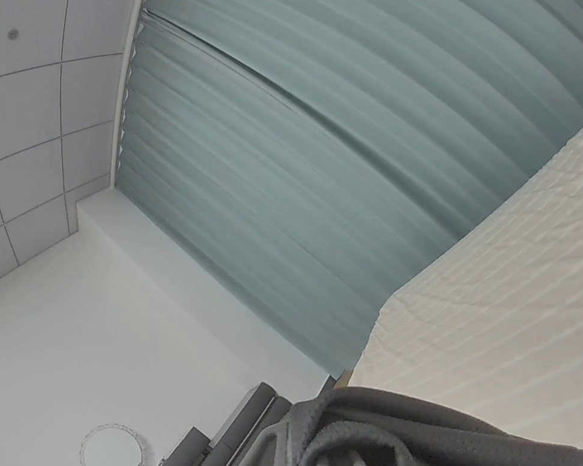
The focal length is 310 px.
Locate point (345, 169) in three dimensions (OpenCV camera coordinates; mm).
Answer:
(302, -357, 1731)

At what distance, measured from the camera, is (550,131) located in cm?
111.9

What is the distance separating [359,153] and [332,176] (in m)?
0.218

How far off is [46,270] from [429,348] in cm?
316.3

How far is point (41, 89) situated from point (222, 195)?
4.928ft

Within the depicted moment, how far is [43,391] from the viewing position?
181.5 centimetres

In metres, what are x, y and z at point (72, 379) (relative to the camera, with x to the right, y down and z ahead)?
(-1.761, 1.123, 1.976)

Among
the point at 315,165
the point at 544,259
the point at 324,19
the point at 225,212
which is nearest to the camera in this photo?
the point at 544,259

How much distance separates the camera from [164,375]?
2324 mm

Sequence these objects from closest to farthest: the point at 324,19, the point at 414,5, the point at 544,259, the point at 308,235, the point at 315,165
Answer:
the point at 544,259 → the point at 414,5 → the point at 324,19 → the point at 315,165 → the point at 308,235

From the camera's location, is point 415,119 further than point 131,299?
No

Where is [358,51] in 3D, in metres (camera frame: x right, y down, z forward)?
(0.325, -0.895, 1.403)

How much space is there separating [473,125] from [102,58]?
96.07 inches

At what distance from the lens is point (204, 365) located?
2.526 metres

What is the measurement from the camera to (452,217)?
153.0 cm

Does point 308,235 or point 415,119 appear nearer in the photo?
point 415,119

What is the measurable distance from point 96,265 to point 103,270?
9.3 cm

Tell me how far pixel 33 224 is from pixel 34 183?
452mm

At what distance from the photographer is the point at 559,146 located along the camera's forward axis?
1.119 meters

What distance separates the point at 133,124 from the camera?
2.430 meters

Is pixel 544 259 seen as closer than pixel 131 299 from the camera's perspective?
Yes

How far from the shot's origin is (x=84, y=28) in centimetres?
162.8

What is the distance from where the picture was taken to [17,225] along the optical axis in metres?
2.119
